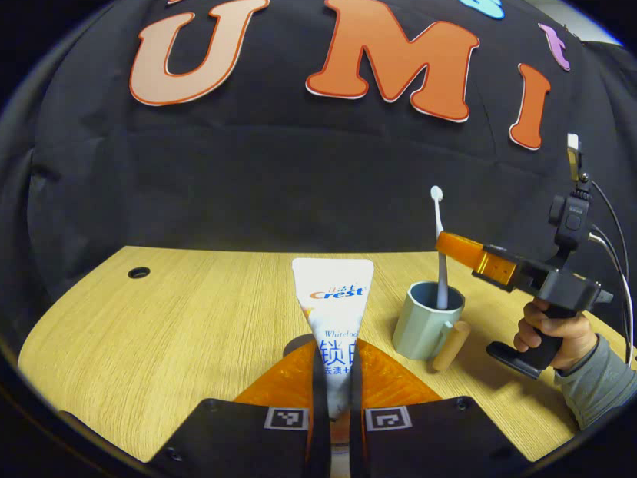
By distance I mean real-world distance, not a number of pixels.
What's the length of the vector from point 223,351 to point 316,157?
18.7in
Measured from the camera, is point 157,236 farther than point 386,84?
yes
Tell me the distance from the viewpoint to point 460,165.
22.5in
